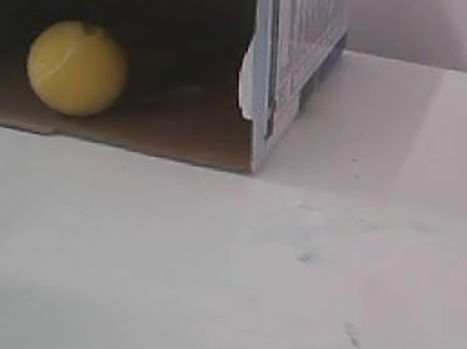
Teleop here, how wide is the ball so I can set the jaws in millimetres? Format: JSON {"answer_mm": 58}
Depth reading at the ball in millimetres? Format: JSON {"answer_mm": 552}
